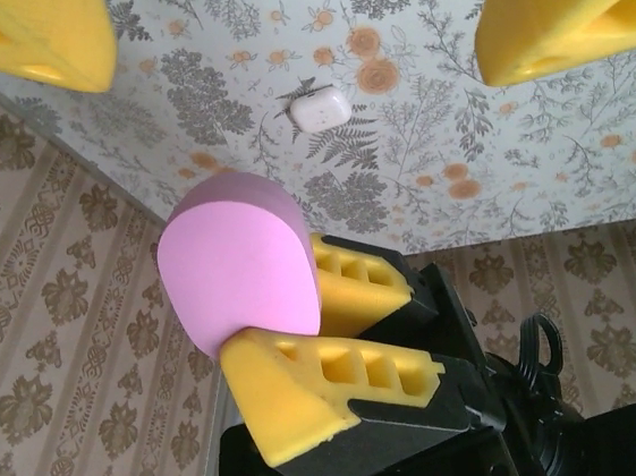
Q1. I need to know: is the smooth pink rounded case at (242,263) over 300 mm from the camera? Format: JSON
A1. {"answer": false}

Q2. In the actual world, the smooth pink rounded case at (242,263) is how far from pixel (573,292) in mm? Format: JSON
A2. {"answer_mm": 692}

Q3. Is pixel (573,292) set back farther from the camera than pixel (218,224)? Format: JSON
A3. {"answer": true}

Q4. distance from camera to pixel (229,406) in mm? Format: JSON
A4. {"answer_mm": 789}

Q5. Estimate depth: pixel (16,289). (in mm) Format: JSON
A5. {"answer_mm": 492}

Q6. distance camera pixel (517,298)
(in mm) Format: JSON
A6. {"answer_mm": 701}

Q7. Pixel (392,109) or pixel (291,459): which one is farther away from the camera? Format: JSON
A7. {"answer": "pixel (392,109)"}

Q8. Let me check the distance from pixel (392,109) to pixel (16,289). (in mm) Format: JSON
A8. {"answer_mm": 468}

